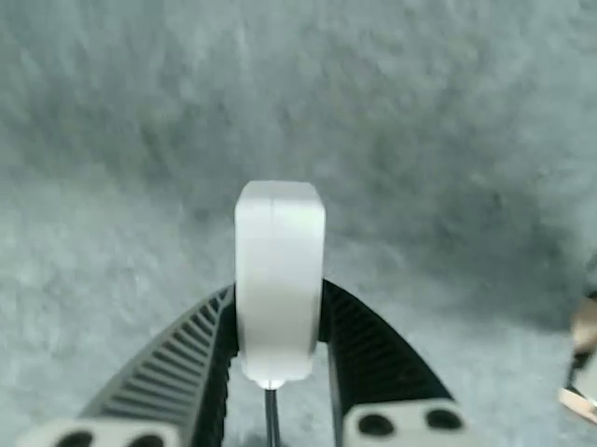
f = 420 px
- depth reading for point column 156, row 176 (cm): 16.7
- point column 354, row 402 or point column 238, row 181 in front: point column 354, row 402
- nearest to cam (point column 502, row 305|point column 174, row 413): point column 174, row 413
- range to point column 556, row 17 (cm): 15.3
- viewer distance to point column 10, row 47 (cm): 14.6
